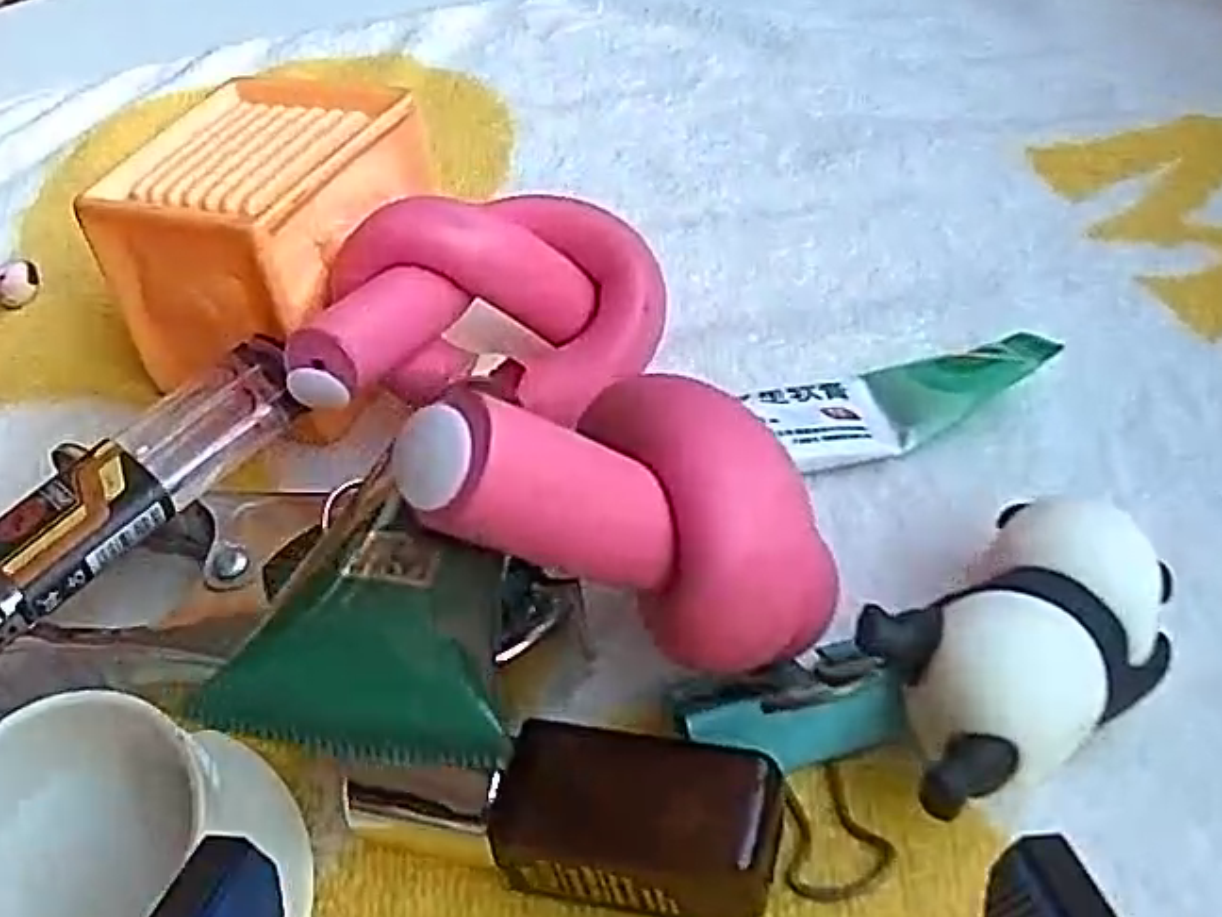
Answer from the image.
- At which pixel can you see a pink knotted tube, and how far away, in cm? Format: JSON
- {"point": [728, 516], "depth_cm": 13.1}
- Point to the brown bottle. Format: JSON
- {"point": [632, 825]}
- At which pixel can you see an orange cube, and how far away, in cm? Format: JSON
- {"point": [247, 223], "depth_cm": 18.7}
